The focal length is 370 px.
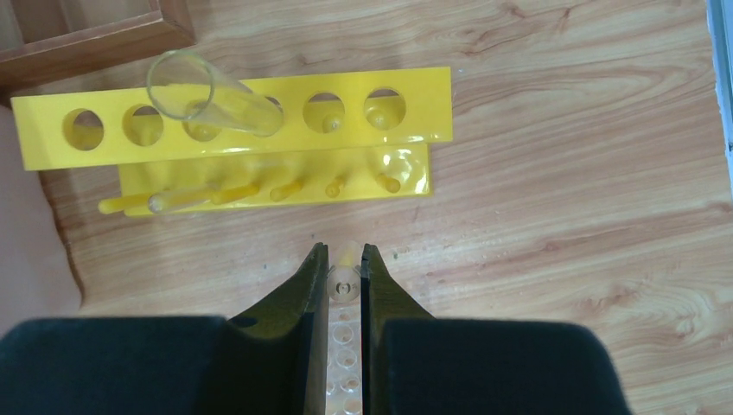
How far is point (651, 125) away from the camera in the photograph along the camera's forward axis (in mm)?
282

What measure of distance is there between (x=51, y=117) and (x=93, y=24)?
12.1 cm

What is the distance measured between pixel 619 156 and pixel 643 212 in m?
0.049

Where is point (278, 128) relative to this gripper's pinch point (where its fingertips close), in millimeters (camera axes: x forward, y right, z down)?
(42, -37, -59)

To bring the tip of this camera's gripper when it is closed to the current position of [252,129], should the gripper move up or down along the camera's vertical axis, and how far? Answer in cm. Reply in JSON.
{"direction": "up", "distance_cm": 5.2}

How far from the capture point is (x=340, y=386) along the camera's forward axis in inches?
12.02

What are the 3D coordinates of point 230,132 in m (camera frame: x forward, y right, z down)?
(0.193, -0.069, -0.038)

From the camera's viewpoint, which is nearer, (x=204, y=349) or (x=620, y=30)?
(x=204, y=349)

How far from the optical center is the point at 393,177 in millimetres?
273

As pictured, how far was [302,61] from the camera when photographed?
27.7cm

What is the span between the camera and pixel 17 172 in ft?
0.854

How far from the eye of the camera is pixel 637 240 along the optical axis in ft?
0.959

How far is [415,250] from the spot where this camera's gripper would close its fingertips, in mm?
153

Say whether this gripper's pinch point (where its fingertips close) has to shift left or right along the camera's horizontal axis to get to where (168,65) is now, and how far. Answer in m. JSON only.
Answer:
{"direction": "left", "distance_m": 0.047}

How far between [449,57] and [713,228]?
249mm

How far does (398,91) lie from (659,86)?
0.227 m

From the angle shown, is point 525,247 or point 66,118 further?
point 525,247

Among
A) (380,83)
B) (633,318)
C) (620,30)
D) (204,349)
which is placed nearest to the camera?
(204,349)

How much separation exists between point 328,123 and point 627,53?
242mm

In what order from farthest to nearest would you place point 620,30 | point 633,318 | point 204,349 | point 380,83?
1. point 633,318
2. point 620,30
3. point 380,83
4. point 204,349

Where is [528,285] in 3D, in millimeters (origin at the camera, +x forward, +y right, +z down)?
(297, 133, 64)

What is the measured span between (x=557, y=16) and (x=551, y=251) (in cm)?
17.7

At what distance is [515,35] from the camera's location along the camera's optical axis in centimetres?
27.5

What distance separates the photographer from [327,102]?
19.4 cm

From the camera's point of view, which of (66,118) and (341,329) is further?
(341,329)

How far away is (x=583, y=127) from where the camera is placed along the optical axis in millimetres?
282

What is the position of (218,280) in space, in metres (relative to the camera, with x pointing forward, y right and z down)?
(0.296, -0.116, 0.060)
